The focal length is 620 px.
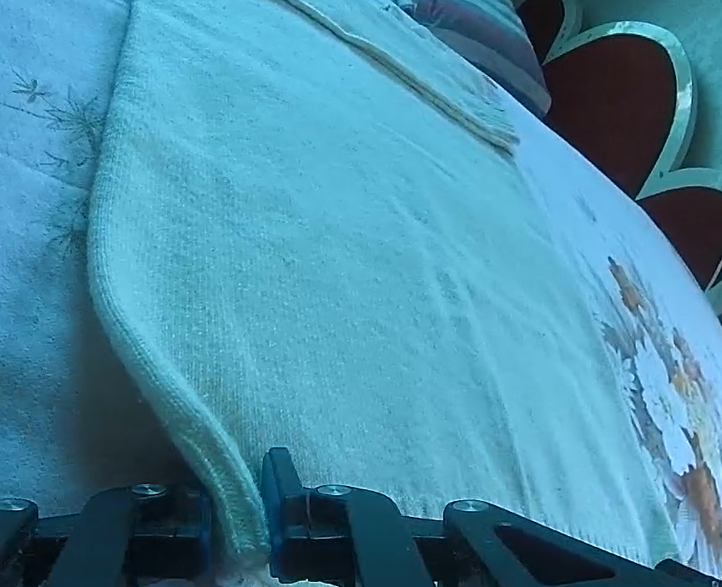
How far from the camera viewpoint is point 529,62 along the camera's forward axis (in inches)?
64.01

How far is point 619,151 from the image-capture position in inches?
65.35

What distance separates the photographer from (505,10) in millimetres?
1685

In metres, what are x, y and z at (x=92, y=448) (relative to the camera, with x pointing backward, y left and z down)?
(-0.139, 0.065, 0.038)

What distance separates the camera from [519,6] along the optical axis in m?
2.155

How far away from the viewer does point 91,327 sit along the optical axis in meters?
0.153

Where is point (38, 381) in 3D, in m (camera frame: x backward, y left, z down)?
(-0.137, 0.079, 0.022)

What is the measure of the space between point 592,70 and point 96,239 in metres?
1.975

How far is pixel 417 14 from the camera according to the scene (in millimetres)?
1526

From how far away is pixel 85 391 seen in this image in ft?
0.472

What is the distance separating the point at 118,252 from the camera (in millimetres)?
159

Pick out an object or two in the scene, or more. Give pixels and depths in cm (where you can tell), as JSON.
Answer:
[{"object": "red petal-shaped headboard", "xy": [606, 111], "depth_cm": 173.3}, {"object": "pale blanket", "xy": [280, 209]}, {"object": "cream knitted sweater", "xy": [322, 203]}, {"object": "striped pillow", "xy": [464, 11], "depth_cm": 152.4}]

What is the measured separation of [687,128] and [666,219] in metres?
0.276

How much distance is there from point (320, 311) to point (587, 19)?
221.0 cm
